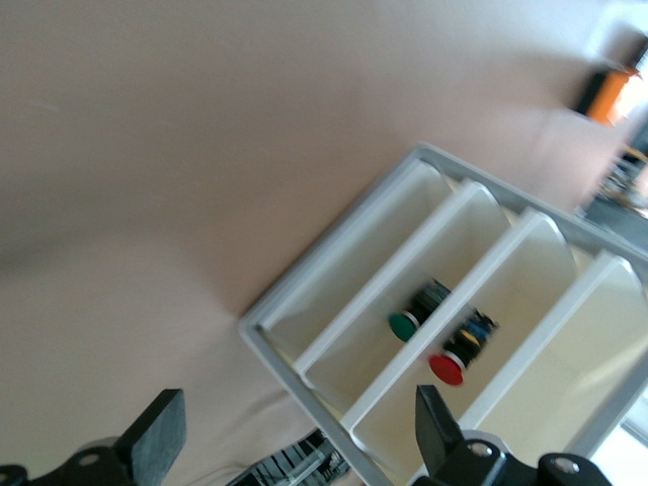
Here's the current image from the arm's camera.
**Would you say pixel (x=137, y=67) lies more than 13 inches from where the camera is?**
No

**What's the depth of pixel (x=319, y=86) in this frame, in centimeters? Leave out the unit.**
30.4

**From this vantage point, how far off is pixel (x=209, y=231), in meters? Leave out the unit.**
0.316

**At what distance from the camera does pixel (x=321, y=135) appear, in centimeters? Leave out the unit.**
33.6

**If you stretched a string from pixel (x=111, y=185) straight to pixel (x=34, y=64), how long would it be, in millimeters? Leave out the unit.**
75

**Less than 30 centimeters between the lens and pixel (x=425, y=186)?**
No

